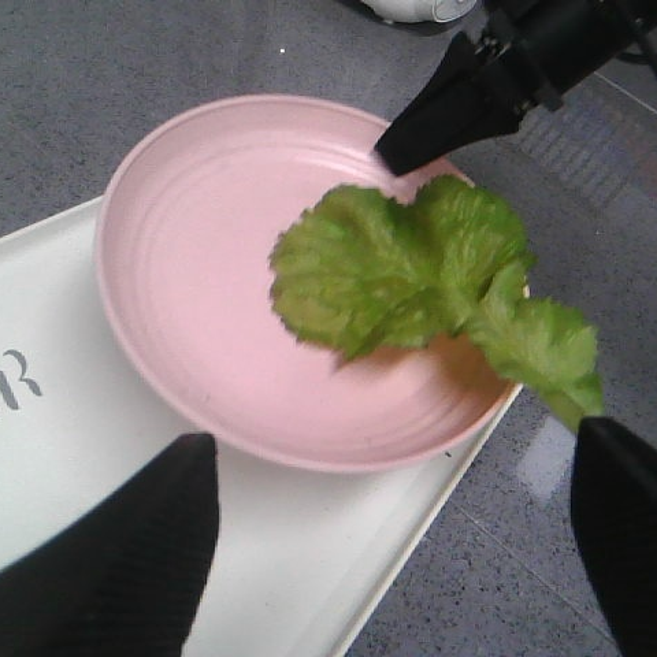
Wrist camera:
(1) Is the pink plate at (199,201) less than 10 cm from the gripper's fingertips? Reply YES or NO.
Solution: NO
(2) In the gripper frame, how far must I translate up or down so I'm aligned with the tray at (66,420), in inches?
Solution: 3.8 in down
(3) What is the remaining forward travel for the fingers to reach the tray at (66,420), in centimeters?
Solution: 17.6 cm
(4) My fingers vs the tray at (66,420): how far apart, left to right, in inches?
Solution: 5.8 in left
